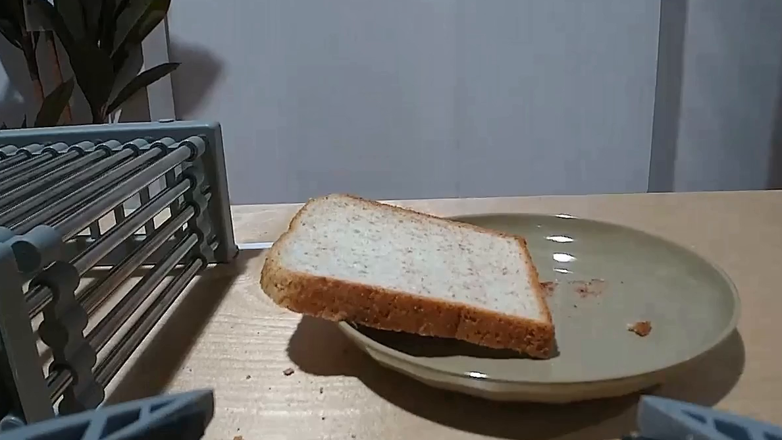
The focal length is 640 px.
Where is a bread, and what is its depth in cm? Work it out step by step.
Position in the image: (366, 261)
Edges: (274, 244), (543, 296)
Span in the image = √((543 − 274)² + (296 − 244)²) = 274 px
Actual span ≈ 12.9 cm
Depth = focal length × actual span ÷ span in the image = 640 × 12.9 ÷ 274 = 30.1 cm
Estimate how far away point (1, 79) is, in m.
1.530
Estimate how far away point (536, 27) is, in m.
1.572
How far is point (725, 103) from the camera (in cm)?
183.9
